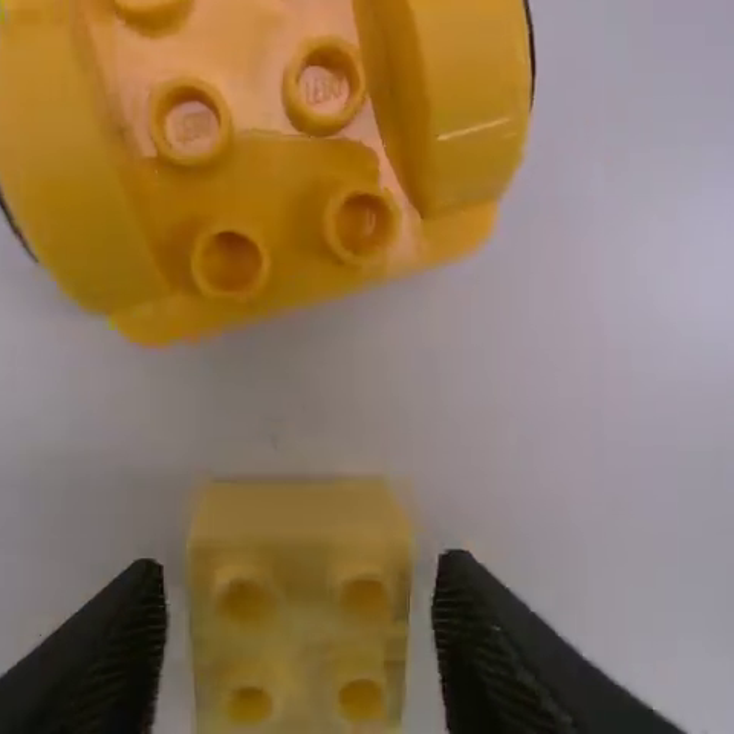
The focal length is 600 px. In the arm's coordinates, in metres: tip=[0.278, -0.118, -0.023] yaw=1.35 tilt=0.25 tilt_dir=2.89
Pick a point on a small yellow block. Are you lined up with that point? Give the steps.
Small yellow block: pixel (298, 528)
Going straight down, the gripper lands at: (302, 589)
Gap right in the image ≈ -0.001 m
Gap up in the image ≈ 0.014 m
Image right, in the arm's axes = (cos(yaw), sin(yaw)) = (cos(1.35), sin(1.35)) = (0.219, 0.976)
Image up, in the arm's axes = (-sin(yaw), cos(yaw)) = (-0.976, 0.219)
Move = gap right × image right + gap up × image up = -0.001 × (0.219, 0.976) + 0.014 × (-0.976, 0.219) = (-0.014, 0.002) m
New position = tip + move = (0.278, -0.118) + (-0.014, 0.002) = (0.264, -0.116) m
Distance to move = √((-0.014)² + 0.002²) = 0.014 m
Lined up (within 0.02 m)? 0.014 < 0.02, so yes
